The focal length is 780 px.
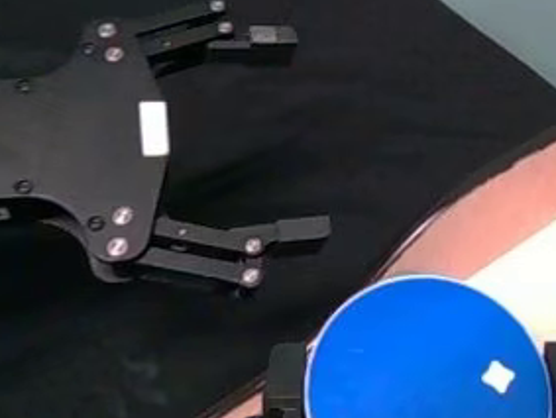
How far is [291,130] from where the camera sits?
47.2cm

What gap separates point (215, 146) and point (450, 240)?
0.23 meters

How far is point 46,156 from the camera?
257mm

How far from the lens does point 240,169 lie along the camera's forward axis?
0.45 meters

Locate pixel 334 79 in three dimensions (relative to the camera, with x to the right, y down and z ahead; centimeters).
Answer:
(3.8, -8.6, 50.5)

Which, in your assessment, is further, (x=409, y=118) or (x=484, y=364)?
(x=409, y=118)

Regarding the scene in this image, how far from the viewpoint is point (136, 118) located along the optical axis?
26.5 cm

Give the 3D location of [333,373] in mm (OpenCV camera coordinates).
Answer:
(11, 32, 158)

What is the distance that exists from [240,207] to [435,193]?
0.11 metres

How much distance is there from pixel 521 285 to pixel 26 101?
0.18m

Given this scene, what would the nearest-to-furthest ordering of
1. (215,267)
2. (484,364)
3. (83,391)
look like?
(484,364), (215,267), (83,391)

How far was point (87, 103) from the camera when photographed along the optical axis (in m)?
0.27

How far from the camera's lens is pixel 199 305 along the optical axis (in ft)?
1.26

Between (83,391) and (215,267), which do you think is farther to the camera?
(83,391)

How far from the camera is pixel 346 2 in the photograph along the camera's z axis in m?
0.57

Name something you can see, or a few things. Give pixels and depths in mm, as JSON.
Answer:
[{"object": "blue lid", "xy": [427, 397], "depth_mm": 154}]

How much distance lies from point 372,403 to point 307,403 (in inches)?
0.50

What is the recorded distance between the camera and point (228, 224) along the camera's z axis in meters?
0.42
